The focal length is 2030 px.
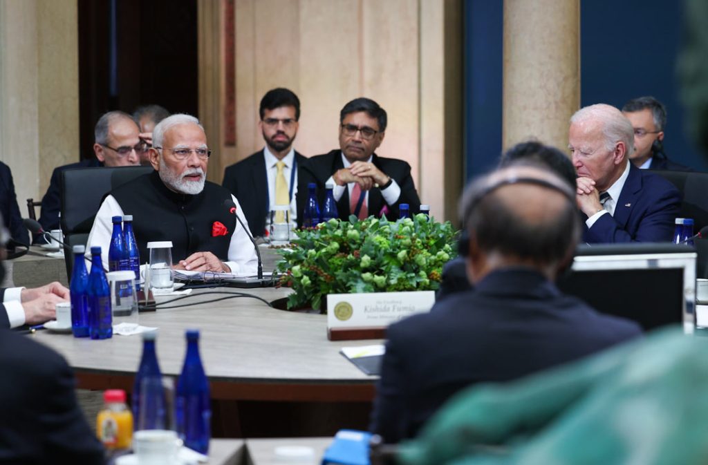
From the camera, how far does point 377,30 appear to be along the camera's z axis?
15750 mm

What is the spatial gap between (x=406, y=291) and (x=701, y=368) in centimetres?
500

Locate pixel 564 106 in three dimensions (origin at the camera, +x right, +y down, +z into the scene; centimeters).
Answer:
(132, -79, 1279)

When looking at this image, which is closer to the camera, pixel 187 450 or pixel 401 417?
pixel 401 417

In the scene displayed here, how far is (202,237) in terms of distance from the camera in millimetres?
9625

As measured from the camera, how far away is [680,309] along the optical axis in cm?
440

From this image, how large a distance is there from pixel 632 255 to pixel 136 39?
19188 millimetres

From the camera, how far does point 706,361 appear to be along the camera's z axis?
133cm

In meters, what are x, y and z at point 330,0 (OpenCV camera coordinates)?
(-0.18, -1.83, 15.98)

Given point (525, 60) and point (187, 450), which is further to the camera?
point (525, 60)

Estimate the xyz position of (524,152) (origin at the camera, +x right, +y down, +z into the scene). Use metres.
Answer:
(0.45, -0.21, 5.32)

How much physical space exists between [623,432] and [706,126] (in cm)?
22

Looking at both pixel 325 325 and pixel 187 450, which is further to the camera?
pixel 325 325

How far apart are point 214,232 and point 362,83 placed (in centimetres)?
649

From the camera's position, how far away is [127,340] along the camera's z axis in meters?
5.85

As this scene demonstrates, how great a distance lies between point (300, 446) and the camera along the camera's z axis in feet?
13.4

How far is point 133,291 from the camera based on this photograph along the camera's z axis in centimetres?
657

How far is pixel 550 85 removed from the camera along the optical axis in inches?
503

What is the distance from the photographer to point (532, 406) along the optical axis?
59.6 inches

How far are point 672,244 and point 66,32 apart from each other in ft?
37.7

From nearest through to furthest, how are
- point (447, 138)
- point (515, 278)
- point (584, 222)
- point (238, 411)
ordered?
point (515, 278), point (238, 411), point (584, 222), point (447, 138)

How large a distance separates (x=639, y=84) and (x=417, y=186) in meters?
1.89

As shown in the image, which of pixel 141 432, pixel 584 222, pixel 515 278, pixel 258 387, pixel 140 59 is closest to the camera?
pixel 515 278
